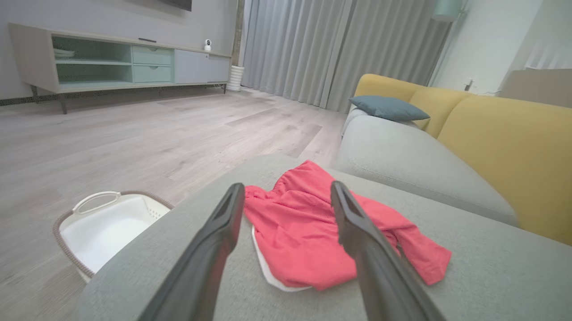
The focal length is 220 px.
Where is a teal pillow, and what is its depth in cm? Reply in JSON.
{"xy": [390, 108], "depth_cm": 165.3}
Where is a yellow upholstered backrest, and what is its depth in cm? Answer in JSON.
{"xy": [507, 135], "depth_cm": 84.7}
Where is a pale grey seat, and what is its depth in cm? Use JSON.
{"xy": [507, 282], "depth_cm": 28.2}
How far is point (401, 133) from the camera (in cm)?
118.0
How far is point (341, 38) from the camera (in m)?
3.332
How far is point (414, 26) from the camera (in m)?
3.047
